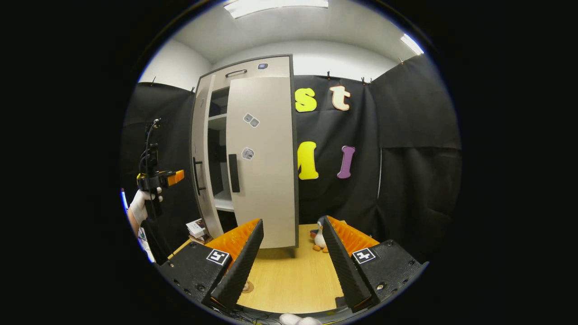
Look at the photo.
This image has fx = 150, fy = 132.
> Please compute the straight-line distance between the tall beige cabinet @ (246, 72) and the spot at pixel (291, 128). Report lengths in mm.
368mm.
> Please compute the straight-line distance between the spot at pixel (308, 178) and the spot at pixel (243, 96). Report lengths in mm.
805mm.
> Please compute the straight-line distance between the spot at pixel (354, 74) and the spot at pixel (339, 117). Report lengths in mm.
652mm.
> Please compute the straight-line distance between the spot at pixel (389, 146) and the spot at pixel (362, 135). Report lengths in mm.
274mm.
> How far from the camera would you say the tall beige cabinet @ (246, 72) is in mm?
477mm.
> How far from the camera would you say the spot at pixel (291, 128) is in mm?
487mm.
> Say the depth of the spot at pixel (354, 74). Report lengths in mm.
1044mm.
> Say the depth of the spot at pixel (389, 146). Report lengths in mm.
1014mm.
